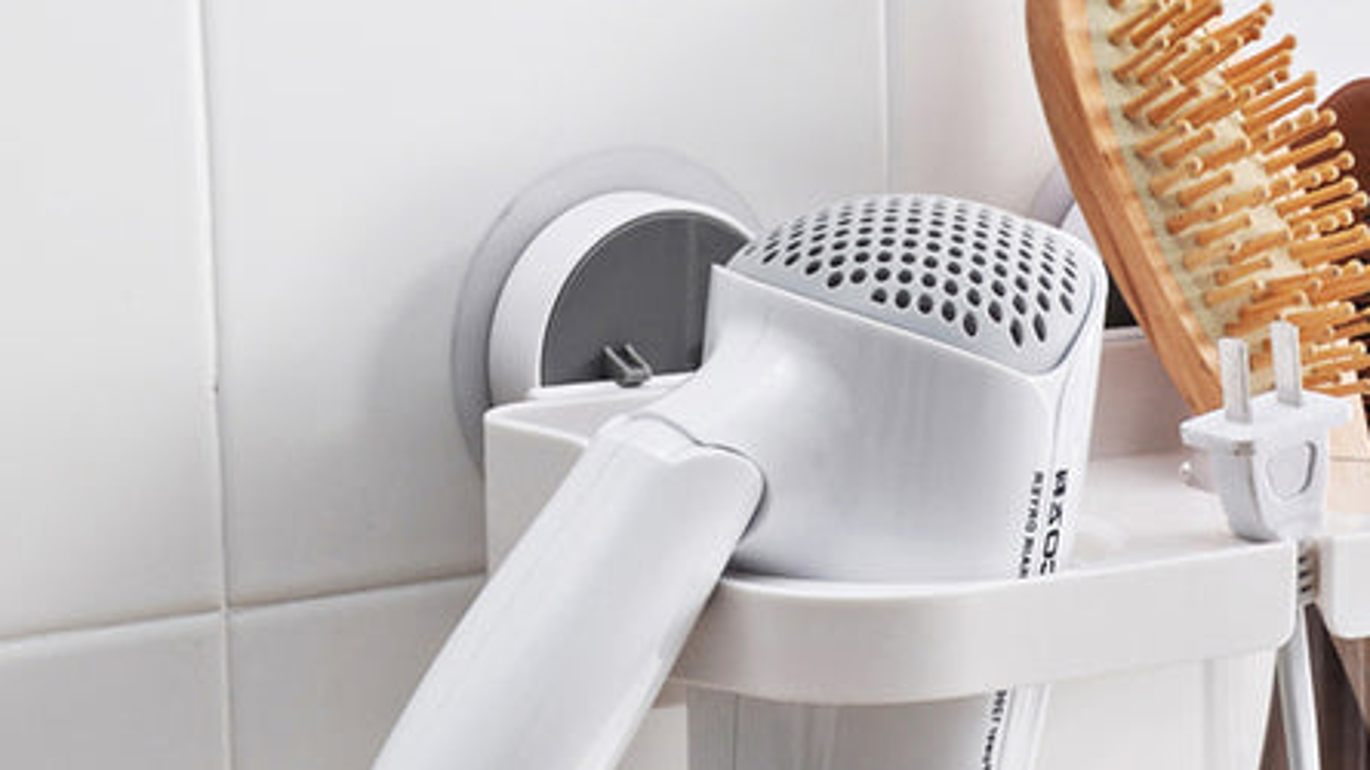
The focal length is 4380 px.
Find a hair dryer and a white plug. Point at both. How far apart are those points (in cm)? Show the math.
Hair dryer: at (617, 577), depth ≈ 83.9 cm
White plug: at (1266, 445), depth ≈ 89.5 cm
Gap in the image plane ≈ 13.1 cm
Depth gap = 89.5 − 83.9 = 5.6 cm
Total distance = √(gap in the image plane² + depth gap²) = √(13.1² + 5.6²) = 14.2 cm
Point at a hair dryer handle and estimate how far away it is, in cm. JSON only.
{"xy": [521, 725], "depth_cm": 82.9}
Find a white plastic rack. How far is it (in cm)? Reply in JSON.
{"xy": [1143, 555], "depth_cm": 90.9}
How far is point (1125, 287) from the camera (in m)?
0.947
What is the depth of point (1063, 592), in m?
0.867
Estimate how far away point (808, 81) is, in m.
0.991
